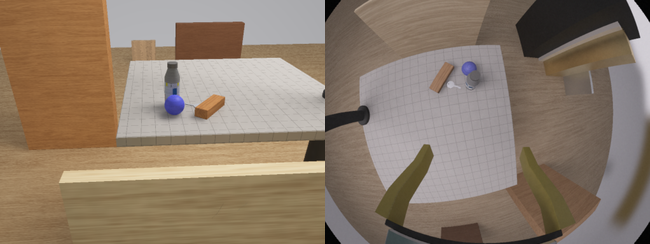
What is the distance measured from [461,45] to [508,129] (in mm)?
928

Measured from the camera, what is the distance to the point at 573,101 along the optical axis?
1.663m

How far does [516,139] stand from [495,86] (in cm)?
110.2

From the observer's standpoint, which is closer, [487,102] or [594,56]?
[487,102]

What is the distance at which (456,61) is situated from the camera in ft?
1.373

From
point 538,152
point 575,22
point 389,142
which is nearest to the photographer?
point 389,142

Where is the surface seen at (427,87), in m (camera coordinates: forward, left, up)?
(0.404, 0.232, 0.132)

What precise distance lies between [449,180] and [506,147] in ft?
0.968

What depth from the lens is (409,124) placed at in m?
0.401

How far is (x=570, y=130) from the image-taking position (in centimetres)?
170.5

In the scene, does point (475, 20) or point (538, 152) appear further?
point (538, 152)

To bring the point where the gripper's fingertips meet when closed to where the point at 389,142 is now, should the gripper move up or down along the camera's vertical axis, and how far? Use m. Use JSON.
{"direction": "down", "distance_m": 0.053}

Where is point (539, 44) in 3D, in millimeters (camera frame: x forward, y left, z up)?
(1020, -564, 842)

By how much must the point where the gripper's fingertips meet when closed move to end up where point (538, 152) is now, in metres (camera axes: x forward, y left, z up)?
(1.437, -0.755, -0.410)

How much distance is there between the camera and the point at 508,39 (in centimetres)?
129.0

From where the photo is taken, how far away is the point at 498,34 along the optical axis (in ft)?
4.102

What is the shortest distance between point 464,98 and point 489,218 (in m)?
2.050

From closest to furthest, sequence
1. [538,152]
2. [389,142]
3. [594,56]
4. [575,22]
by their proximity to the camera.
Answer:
[389,142] → [575,22] → [594,56] → [538,152]

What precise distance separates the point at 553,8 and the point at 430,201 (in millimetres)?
1720

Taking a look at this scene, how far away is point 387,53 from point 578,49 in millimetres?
2249

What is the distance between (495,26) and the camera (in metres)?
1.229

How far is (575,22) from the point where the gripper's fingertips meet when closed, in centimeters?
113.6

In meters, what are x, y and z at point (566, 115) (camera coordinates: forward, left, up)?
(1.641, -1.294, 0.112)

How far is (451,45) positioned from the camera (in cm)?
90.1

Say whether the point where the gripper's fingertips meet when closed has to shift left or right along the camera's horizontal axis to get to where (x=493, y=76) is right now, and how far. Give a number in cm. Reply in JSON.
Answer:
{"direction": "right", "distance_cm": 4.0}

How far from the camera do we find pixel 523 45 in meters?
1.296

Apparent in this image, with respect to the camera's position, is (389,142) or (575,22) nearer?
(389,142)
